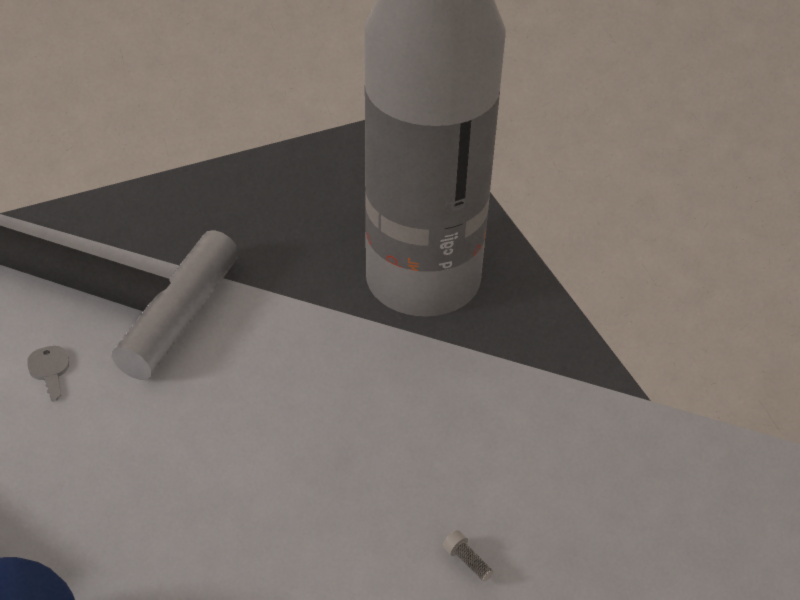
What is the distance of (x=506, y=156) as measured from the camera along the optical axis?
2.267 meters

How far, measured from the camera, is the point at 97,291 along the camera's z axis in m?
0.696

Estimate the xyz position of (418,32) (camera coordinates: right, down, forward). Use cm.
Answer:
(0.9, -13.6, 56.7)

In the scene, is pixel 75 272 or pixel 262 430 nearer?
pixel 262 430

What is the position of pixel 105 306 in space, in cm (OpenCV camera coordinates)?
(-18.7, 0.4, 70.7)

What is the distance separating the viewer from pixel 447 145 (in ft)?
1.999

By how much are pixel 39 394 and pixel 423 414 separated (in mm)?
227

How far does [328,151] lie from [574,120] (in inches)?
63.55

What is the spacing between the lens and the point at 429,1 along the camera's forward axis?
22.05 inches

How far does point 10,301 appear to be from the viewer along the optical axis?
70.8cm

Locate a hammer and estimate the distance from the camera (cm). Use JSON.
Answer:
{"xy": [130, 289], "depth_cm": 68.7}

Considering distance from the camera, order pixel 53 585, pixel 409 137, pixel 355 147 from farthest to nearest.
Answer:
pixel 355 147 > pixel 409 137 > pixel 53 585

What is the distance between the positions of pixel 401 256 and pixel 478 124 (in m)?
0.104

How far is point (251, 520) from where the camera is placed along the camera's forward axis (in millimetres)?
599

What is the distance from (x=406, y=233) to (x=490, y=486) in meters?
0.156

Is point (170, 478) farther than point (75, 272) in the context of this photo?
No

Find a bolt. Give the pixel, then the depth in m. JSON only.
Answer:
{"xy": [466, 554], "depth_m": 0.576}

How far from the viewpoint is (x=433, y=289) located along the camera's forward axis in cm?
69.0

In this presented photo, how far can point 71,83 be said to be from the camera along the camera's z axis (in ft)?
7.922
